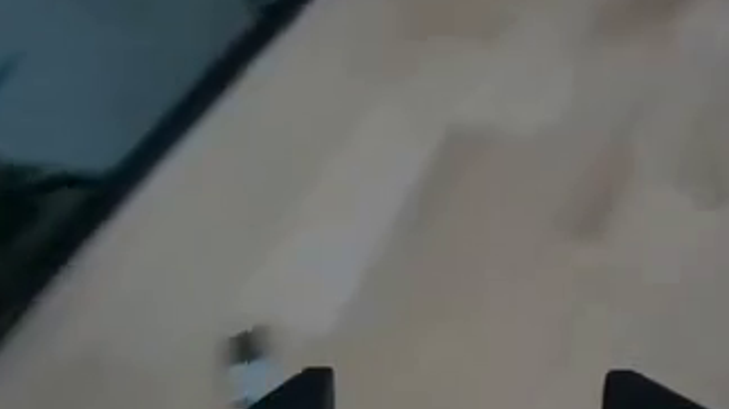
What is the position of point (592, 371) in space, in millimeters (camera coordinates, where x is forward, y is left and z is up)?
(251, -82, -60)

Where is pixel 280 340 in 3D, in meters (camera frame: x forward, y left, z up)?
(0.273, 0.032, -0.052)

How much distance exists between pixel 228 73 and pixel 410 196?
0.456ft

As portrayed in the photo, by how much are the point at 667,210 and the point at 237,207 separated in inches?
7.34

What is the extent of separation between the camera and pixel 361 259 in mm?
299

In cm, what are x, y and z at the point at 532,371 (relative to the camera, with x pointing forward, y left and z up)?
(25.3, -6.0, -6.0)

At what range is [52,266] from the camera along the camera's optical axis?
1.010ft

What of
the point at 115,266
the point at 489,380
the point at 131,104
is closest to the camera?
the point at 489,380

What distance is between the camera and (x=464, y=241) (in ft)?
0.99

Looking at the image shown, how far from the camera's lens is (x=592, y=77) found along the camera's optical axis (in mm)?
373

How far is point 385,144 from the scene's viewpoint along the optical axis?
1.143 feet

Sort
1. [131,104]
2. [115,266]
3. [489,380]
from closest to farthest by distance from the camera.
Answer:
[489,380]
[115,266]
[131,104]

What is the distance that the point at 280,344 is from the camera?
0.27 meters

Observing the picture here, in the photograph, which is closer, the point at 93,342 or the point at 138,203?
the point at 93,342

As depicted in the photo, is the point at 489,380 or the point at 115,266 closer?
the point at 489,380

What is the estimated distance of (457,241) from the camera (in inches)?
11.86

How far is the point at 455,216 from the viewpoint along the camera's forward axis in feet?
1.02

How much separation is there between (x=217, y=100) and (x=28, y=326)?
152mm

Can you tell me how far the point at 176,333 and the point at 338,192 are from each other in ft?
0.31

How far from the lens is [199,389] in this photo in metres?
0.26

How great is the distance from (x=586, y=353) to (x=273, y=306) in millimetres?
121

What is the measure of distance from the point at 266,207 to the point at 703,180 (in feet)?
0.63

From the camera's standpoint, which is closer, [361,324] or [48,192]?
[361,324]
